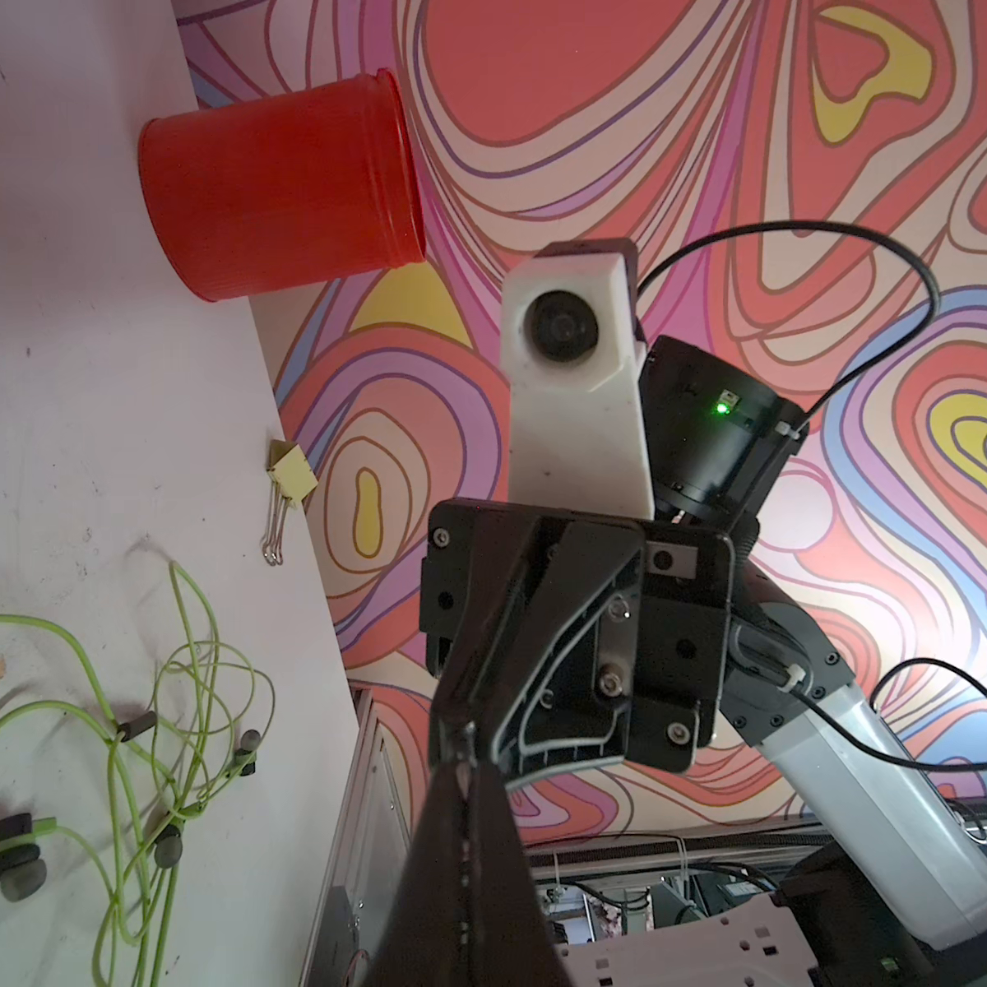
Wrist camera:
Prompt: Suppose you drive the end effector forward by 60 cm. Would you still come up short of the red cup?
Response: No.

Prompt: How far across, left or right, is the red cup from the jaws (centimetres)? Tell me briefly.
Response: Estimate: 10.3 cm to the left.

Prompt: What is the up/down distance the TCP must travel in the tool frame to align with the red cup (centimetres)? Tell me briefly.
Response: Nudge it 8.7 cm up.

